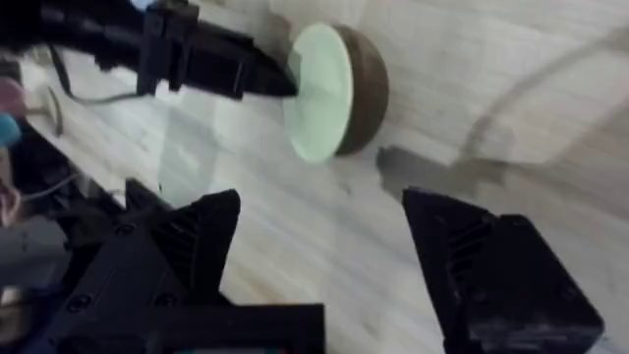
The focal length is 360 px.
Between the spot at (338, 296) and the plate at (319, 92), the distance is 0.21 metres.
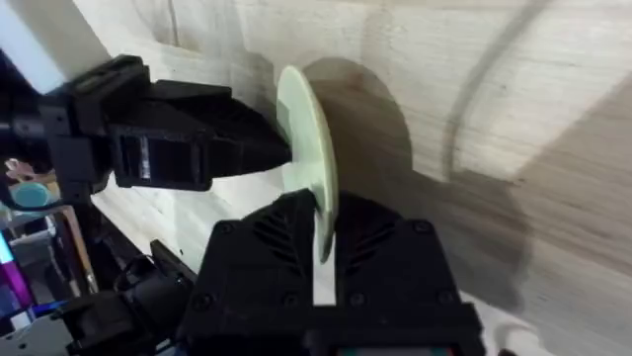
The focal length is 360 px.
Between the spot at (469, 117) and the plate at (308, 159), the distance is 0.08 metres.
